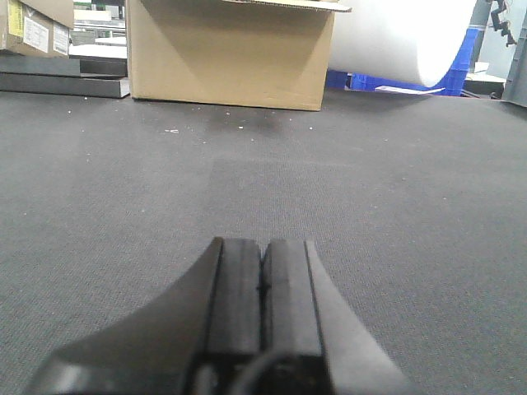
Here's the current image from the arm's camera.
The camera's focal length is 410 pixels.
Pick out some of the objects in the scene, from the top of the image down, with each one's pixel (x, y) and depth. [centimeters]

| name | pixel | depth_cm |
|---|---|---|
| brown cardboard box | [39, 28] | 94.0 |
| white plastic roll | [413, 41] | 98.5 |
| brown cardboard box | [268, 53] | 89.7 |
| blue plastic crate | [453, 82] | 150.8 |

